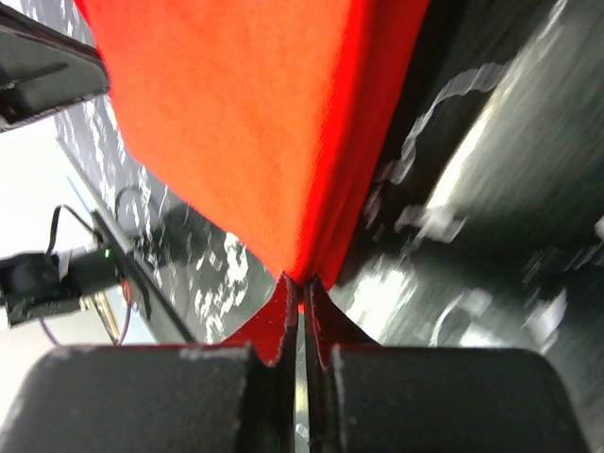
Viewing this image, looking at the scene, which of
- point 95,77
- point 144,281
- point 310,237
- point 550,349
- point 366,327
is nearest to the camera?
point 550,349

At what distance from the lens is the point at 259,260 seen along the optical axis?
0.730ft

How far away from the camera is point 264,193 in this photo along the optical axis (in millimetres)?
152

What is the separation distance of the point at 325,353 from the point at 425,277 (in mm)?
72

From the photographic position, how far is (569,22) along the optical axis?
0.257 ft

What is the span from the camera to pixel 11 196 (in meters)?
0.69

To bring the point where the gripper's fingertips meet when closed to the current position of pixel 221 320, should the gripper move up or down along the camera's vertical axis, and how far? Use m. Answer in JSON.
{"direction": "down", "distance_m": 0.056}

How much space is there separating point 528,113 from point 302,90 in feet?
0.21

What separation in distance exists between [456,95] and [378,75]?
0.072 ft

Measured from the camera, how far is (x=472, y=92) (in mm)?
98

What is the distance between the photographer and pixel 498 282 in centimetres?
11.0

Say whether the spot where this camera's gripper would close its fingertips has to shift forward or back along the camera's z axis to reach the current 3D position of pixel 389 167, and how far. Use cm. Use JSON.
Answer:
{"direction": "back", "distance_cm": 2.2}

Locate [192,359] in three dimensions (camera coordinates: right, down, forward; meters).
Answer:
(-0.010, 0.012, 0.034)

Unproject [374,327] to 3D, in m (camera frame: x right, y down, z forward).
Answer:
(0.030, 0.043, 0.162)

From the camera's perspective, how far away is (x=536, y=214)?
0.315 ft

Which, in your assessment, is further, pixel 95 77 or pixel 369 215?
pixel 95 77

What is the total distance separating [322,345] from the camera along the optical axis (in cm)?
7.7

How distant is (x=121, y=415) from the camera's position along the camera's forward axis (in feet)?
0.10

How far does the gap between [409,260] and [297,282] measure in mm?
41

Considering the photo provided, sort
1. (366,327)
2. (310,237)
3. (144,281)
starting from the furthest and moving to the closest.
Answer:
(144,281)
(366,327)
(310,237)

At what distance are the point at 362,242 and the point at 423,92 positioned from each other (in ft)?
0.20

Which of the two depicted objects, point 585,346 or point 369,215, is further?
point 369,215

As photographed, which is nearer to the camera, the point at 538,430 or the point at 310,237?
the point at 538,430

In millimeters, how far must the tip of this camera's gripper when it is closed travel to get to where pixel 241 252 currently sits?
96

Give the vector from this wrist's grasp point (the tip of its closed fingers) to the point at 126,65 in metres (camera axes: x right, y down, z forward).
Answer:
(-0.093, -0.107, 0.045)

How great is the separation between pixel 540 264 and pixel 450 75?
57mm

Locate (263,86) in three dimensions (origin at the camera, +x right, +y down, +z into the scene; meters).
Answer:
(-0.015, -0.052, 0.134)
